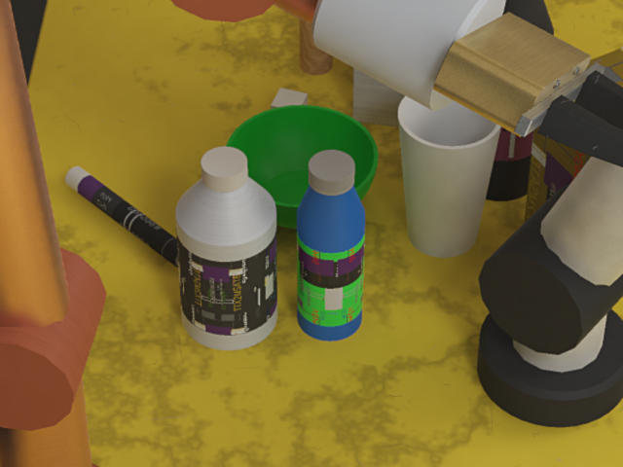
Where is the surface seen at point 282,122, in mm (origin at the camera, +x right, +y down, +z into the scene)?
(-21, -83, 1510)

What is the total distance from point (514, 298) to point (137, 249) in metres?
0.310

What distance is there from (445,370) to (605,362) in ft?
0.366

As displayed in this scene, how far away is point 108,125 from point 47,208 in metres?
0.504

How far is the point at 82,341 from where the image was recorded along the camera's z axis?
1.120 meters

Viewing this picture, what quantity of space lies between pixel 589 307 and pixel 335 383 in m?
0.197

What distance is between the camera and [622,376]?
52.52 inches

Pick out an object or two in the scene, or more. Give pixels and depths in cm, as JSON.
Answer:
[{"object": "cup", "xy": [445, 174], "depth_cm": 139.1}]

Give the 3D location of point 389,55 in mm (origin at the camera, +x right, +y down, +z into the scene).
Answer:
(38, -87, 995)

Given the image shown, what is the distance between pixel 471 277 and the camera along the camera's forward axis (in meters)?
1.444

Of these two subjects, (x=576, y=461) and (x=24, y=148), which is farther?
(x=576, y=461)

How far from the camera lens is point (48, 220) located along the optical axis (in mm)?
1067

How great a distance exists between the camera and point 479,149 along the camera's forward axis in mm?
1379

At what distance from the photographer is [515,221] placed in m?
1.486

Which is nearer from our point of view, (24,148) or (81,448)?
(24,148)

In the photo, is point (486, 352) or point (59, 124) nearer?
point (486, 352)

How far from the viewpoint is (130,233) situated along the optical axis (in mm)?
1475

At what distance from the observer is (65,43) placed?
163.4 centimetres
